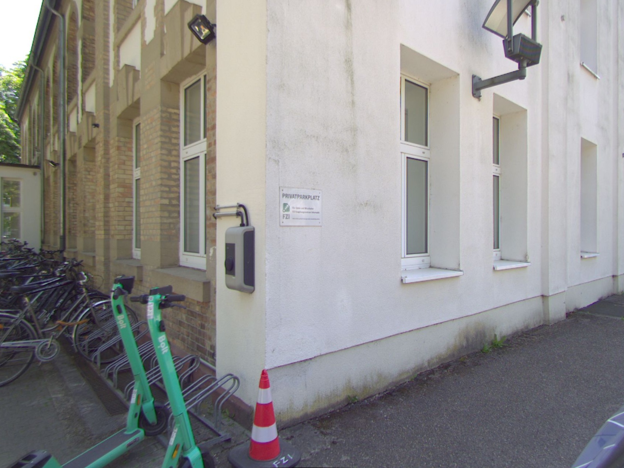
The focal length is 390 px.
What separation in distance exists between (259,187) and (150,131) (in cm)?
294

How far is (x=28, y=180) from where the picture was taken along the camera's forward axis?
14.1 m

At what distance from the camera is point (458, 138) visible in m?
4.60

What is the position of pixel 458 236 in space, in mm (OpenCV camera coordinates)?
(1746, 28, 4629)

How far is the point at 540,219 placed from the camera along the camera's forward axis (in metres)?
6.17

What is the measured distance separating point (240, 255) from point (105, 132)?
5.30 meters

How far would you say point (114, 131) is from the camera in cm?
649

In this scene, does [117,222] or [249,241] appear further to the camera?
[117,222]

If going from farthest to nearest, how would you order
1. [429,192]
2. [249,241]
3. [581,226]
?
[581,226] → [429,192] → [249,241]

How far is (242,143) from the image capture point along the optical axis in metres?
3.05

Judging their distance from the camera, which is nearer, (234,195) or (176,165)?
(234,195)

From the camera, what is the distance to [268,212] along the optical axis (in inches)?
111

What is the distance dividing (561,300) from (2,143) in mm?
32487

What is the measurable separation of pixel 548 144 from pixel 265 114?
5405mm

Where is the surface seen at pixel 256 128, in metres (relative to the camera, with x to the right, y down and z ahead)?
(-0.42, -0.77, 2.91)

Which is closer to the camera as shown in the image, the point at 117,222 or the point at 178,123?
the point at 178,123

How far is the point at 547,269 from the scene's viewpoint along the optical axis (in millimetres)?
6249

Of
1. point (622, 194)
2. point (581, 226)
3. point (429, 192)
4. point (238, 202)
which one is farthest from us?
point (622, 194)

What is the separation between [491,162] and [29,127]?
67.3 feet

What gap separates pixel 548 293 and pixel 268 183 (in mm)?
5485

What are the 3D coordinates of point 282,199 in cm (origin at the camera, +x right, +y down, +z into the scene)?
(-22, -24, 287)

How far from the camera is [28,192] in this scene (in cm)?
1409

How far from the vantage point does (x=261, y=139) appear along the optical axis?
9.41 ft
